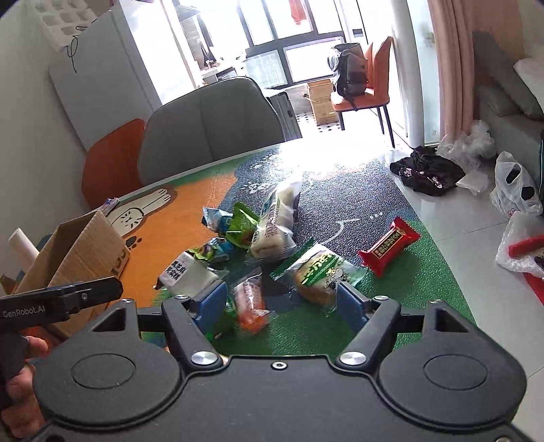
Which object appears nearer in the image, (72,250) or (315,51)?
(72,250)

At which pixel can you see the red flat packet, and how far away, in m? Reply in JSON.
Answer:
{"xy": [389, 247], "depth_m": 0.227}

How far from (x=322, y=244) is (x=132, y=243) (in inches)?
13.20

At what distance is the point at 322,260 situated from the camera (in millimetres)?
235

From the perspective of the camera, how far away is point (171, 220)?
418mm

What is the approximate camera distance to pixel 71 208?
0.887 m

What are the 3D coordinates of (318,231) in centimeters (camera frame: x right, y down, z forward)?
(4.5, 0.7, 29.9)

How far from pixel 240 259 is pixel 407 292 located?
188 millimetres

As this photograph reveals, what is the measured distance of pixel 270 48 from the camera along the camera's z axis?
249.3 centimetres

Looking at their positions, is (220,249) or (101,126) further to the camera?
(101,126)

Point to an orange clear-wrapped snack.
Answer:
(250, 303)

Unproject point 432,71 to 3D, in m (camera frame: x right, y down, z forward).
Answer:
(1.024, -1.034, 1.238)

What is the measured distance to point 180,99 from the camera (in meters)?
0.685

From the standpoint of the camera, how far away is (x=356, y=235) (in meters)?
0.276

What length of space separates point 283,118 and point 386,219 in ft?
3.524

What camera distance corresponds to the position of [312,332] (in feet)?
0.675

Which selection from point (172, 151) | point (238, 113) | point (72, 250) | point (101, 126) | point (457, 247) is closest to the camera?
point (72, 250)

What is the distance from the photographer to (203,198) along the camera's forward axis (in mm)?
442

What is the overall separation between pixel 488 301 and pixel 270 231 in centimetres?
104.0
